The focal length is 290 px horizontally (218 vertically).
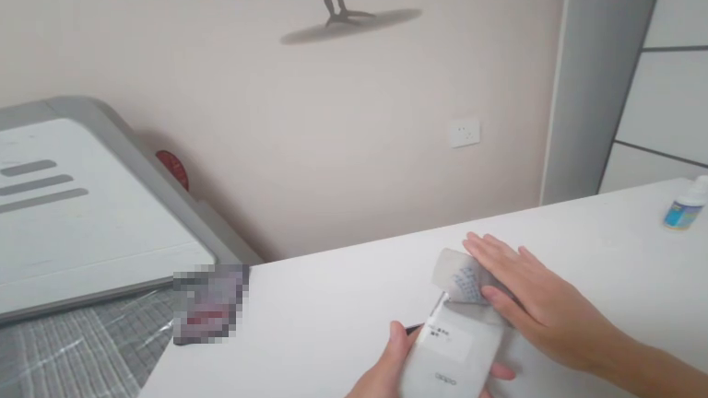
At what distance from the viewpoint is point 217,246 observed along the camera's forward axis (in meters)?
0.806

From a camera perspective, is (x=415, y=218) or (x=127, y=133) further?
(x=415, y=218)

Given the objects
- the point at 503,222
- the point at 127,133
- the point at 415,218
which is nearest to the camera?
the point at 503,222

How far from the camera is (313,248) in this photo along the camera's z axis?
98.9 cm

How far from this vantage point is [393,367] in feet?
0.669

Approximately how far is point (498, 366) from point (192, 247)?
0.767 metres

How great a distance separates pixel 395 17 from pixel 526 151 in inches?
22.88

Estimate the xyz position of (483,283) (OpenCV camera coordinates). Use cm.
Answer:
(12.1, 10.4, 25.5)

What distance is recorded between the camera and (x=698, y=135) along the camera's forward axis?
520mm

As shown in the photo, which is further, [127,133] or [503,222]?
[127,133]

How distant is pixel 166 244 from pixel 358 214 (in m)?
0.510

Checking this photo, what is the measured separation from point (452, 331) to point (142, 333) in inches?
30.31

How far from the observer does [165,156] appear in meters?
0.787

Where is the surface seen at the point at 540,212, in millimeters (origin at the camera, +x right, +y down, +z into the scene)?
(329, 32, 478)

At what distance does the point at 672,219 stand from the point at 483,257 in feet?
1.095

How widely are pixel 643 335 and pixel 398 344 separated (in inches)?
15.07

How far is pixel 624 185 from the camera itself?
0.679m

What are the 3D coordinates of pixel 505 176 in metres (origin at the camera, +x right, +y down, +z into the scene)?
(0.480, -0.094, 0.880)

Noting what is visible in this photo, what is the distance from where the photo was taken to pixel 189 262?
2.659 ft

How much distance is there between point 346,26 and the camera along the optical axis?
655 millimetres

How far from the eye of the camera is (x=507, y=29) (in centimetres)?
64.8

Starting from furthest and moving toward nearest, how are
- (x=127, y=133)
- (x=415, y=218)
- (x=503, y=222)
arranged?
(x=415, y=218), (x=127, y=133), (x=503, y=222)
